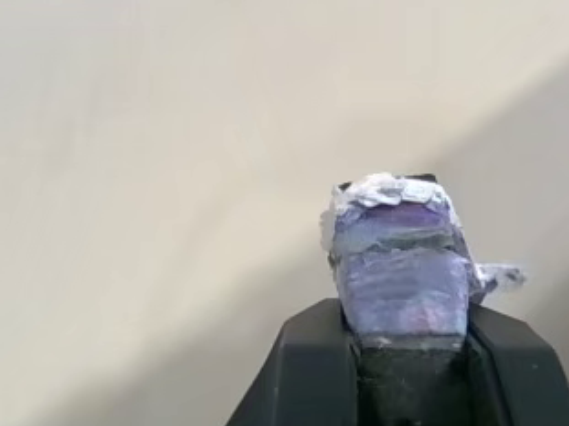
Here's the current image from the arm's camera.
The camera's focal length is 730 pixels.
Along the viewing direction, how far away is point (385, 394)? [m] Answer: 0.080 metres
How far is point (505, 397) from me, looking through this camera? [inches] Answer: 2.7 inches
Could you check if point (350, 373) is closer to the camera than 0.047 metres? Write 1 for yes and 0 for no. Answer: 0
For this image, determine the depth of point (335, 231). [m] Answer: 0.095 metres
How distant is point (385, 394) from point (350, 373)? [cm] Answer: 0.8 centimetres
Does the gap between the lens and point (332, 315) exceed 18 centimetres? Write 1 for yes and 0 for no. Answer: 0
